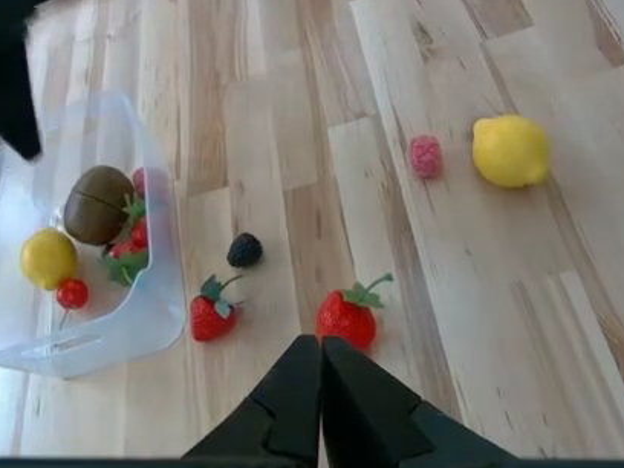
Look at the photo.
### tool tip to the pink berry seen at (425, 149), distance please
In centimeters, please.
27.0 centimetres

### With 48 centimetres more along my pointing direction, would I still be short of the yellow lemon seen at (511, 149)? Reply YES or NO.
NO

### Robot, how far forward along the tool axis is the container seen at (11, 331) from your fingertips? In centimeters, please.
26.5 centimetres

### Report the horizontal and vertical correction that brings the gripper in line with the yellow lemon seen at (511, 149). In centimeters, please.
right by 13.3 centimetres, then up by 2.4 centimetres

### how much to nudge the hand left or right for the container
In centimeters, please.
left by 23.2 centimetres

